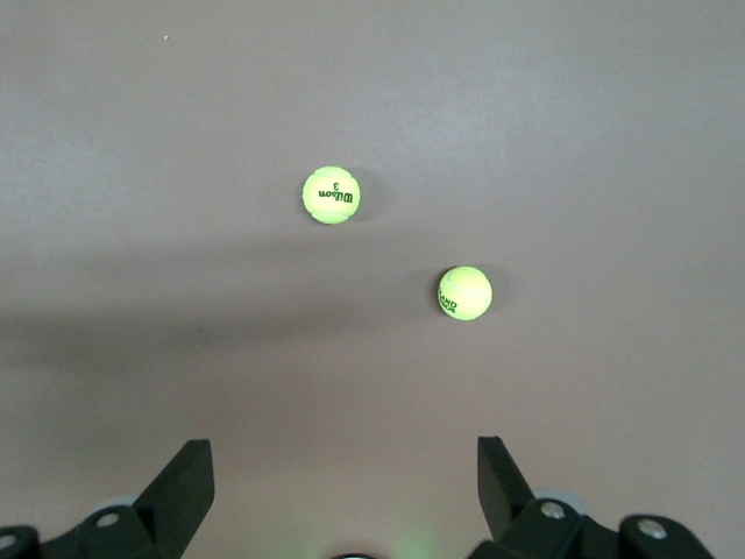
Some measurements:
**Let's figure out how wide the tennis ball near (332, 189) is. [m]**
Looks like 0.065 meters.

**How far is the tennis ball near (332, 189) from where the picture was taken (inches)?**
The depth is 20.4 inches.

